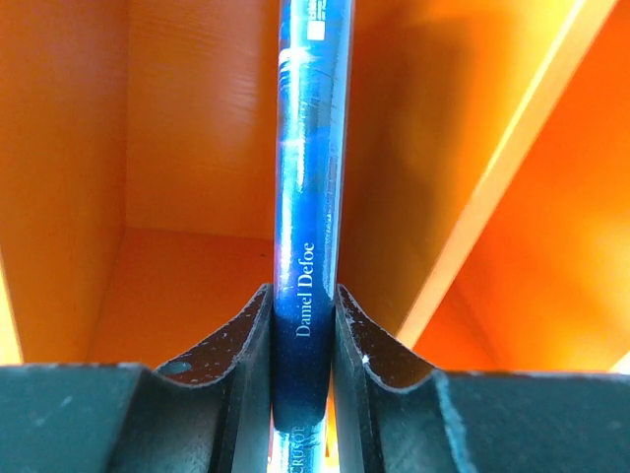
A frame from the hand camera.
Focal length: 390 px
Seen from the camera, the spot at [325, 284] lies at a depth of one hundred fifteen millimetres.
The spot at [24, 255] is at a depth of one hundred thirty millimetres.
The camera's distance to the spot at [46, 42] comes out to one hundred thirty-four millimetres.
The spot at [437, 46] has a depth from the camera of one hundred sixty-nine millimetres.
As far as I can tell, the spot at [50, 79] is one hundred thirty-nine millimetres from the camera.
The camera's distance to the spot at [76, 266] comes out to one hundred ninety-eight millimetres.
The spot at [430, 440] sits forty-one millimetres from the camera.
